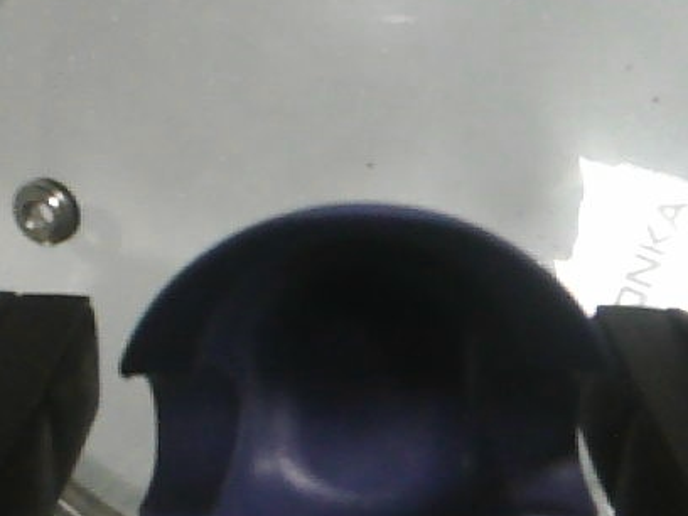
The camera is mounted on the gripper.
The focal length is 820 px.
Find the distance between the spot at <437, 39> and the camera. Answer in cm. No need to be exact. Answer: ~14 centimetres.
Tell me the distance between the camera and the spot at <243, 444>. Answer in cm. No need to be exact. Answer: ~11 centimetres.
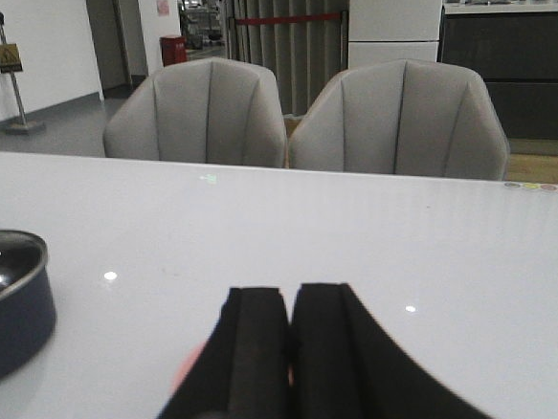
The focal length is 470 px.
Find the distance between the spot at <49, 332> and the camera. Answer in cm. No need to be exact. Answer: ~47 centimetres.
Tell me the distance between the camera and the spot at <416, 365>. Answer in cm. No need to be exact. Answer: ~8 centimetres.
